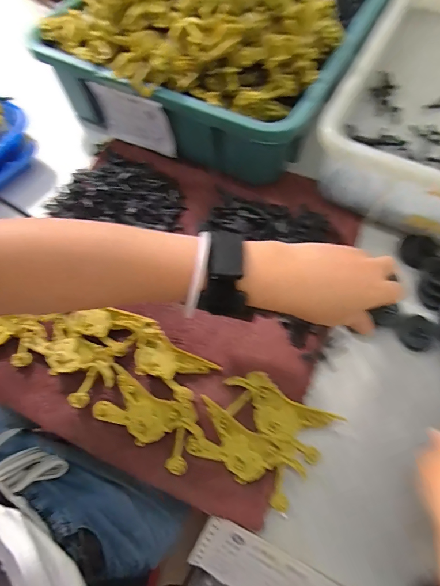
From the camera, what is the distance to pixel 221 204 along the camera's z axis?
0.415 metres

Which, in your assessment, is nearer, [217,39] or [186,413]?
[186,413]

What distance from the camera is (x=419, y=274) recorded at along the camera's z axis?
0.373 meters

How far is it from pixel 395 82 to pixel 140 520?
27.67 inches

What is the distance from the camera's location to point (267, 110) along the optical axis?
38.6 centimetres

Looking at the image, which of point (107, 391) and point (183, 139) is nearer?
point (107, 391)

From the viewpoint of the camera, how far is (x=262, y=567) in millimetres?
295

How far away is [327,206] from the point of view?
40.6cm

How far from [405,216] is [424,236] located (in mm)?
37

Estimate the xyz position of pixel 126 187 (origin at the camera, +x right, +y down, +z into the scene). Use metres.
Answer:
(-0.111, -0.126, 0.412)

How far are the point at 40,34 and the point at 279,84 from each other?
31.4 cm

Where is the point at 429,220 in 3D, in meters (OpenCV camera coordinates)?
(0.224, -0.078, 0.367)

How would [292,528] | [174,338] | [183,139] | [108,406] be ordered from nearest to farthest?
1. [292,528]
2. [108,406]
3. [174,338]
4. [183,139]

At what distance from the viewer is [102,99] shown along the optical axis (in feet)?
1.423

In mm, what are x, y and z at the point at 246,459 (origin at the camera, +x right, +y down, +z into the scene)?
(22, 143, 294)

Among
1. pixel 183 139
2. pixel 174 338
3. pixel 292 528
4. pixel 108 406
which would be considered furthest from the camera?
pixel 183 139

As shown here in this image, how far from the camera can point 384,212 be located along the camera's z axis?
385 mm

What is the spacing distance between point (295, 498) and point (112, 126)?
487 mm

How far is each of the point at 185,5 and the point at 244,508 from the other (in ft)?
1.744

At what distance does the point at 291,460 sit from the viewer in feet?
0.961

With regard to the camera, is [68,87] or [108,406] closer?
[108,406]

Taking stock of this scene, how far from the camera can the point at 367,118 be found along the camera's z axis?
48.6 cm

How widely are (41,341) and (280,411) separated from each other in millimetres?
242
